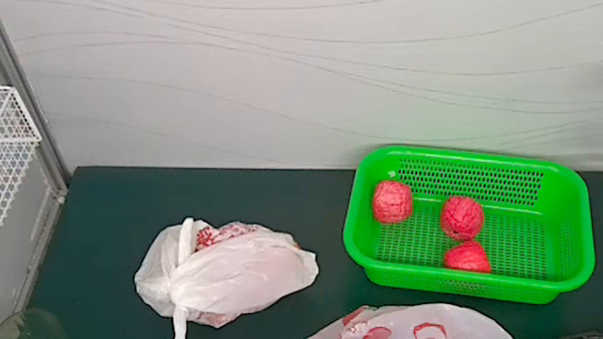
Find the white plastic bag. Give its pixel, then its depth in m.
(216, 277), 0.948 m
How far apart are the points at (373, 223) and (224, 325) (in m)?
0.31
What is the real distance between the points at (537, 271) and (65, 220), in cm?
82.1
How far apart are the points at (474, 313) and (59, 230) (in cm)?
74.1
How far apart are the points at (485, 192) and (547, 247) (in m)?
0.14
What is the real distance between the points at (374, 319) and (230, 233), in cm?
30.8
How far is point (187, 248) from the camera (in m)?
0.98
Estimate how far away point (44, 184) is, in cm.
124.5
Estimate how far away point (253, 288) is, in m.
0.97
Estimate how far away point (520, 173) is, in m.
1.14
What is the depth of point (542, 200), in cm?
117.2
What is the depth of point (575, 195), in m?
1.10
